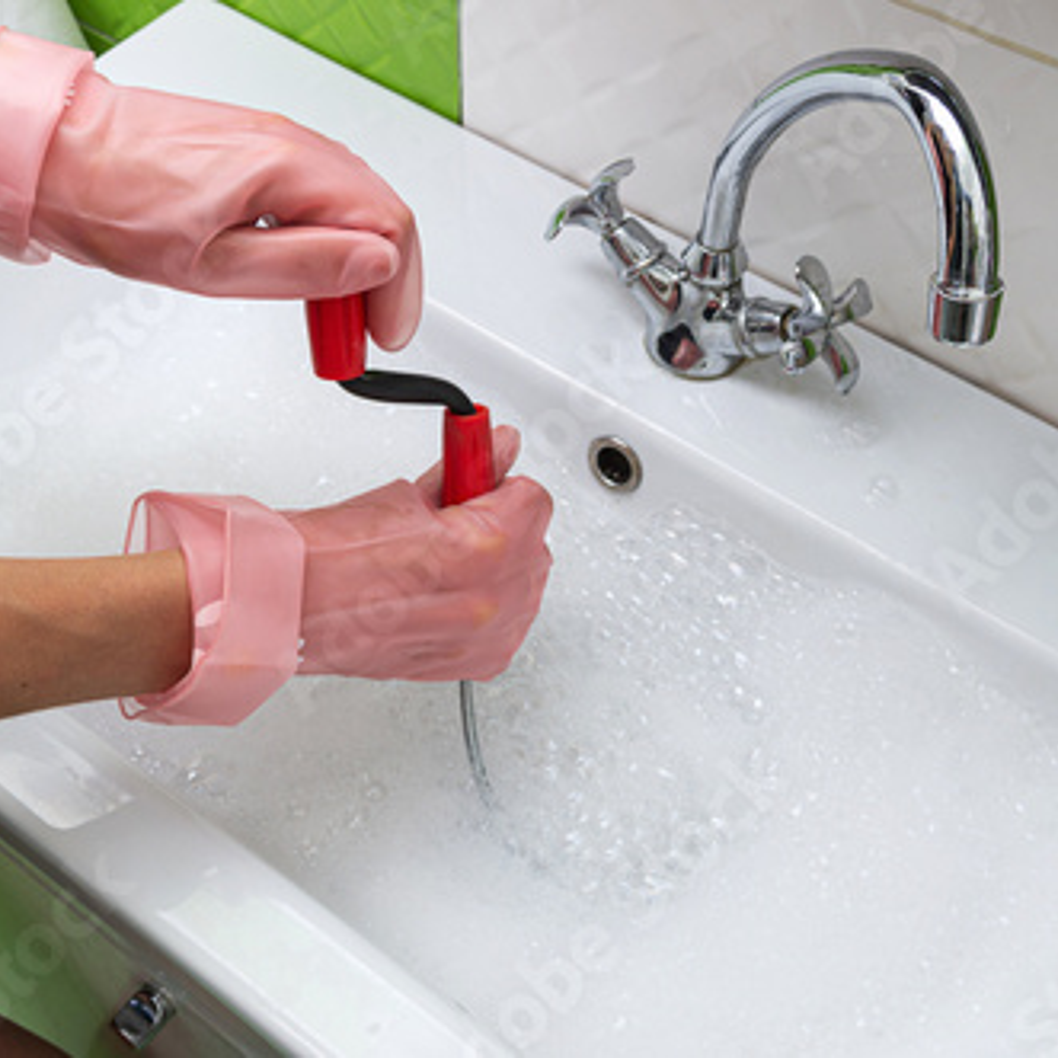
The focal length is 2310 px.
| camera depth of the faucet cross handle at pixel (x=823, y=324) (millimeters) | 1062 |
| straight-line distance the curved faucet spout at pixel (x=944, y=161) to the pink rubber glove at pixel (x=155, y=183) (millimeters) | 323 |
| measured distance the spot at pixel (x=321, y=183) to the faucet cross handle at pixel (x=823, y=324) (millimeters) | 249 |
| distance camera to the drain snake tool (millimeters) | 1006 |
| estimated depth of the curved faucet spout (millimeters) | 907 |
